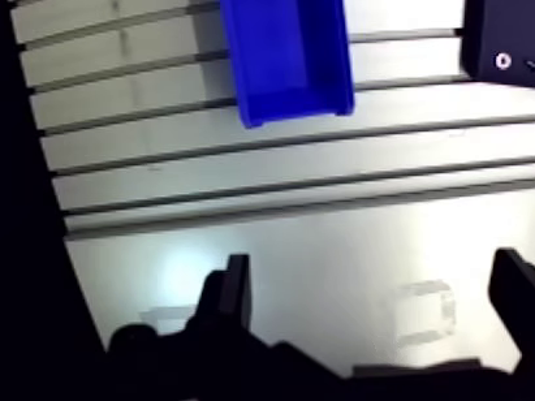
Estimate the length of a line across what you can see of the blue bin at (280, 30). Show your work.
Real size ~ 10.2 cm
Opposite edges: (226, 42), (345, 27)
Apparent size = sqrt((345 - 226)**2 + (42 - 27)**2) = 120 px
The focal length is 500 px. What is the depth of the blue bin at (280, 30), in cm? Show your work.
Distance from the camera = focal length * real size / apparent size = 500 * 10.2 / 120 = 42.5 cm
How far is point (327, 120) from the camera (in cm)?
51.0
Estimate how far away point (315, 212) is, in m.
0.542
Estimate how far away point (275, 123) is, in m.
0.512
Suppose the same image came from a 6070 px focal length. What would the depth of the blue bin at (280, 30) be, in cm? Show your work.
Distance from the camera = focal length * real size / apparent size = 6070 * 10.2 / 120 = 515.9 cm
